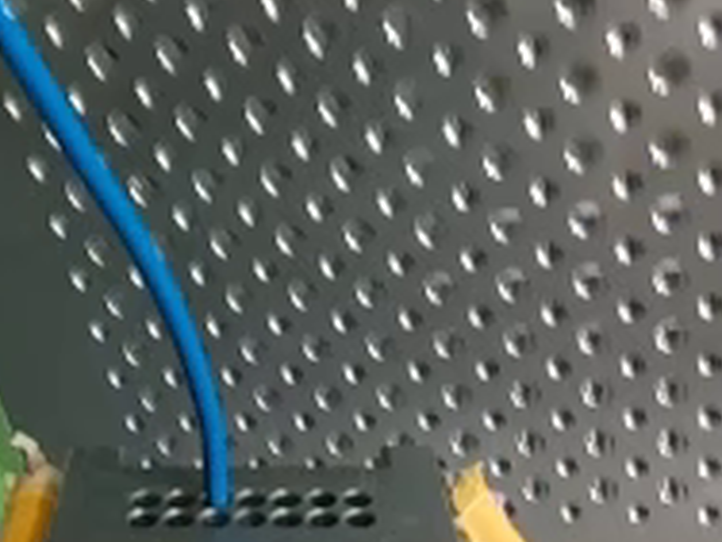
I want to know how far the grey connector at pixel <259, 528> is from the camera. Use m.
Roughly 0.122 metres from the viewpoint.
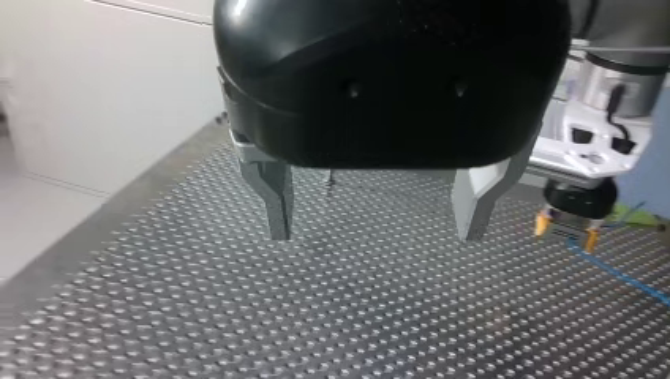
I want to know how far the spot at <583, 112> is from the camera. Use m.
Roughly 0.447 metres from the viewpoint.
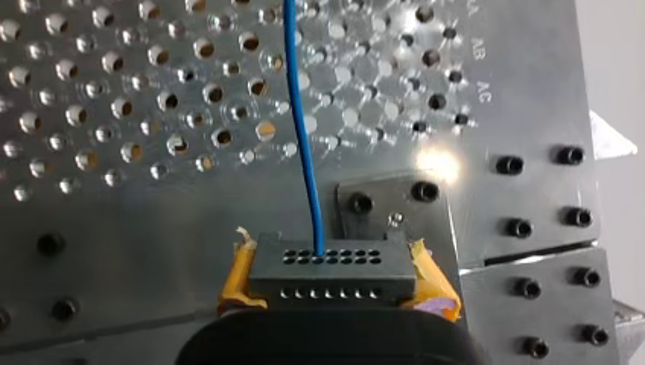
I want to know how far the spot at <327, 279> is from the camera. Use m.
Roughly 0.117 metres from the viewpoint.
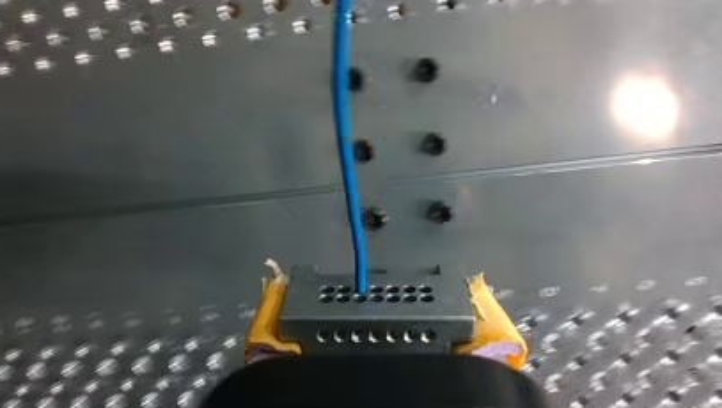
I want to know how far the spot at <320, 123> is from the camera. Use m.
Roughly 0.233 metres from the viewpoint.
